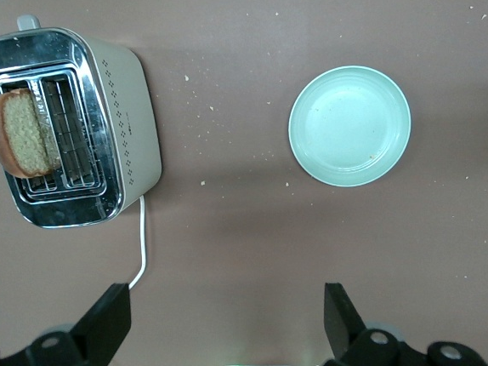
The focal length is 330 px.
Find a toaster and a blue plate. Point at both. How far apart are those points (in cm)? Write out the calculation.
Toaster: pixel (87, 82), depth ≈ 39.0 cm
Blue plate: pixel (349, 127), depth ≈ 55.4 cm
Difference in the image plane ≈ 36.4 cm
Depth difference = 55.4 - 39.0 = 16.4 cm
Distance = √(difference in the image plane² + depth difference²) = √(36.4² + 16.4²) = 39.9 cm
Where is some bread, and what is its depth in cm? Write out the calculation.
Location: (14, 128)
Edges: (3, 94), (32, 177)
Size in the image = √((32 - 3)² + (177 - 94)²) = 88 px
Physical size ≈ 9.8 cm
Depth = focal length · physical size / size in the image = 330 · 9.8 / 88 = 36.8 cm
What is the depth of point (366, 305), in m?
0.630
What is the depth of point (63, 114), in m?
0.422
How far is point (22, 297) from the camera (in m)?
0.672
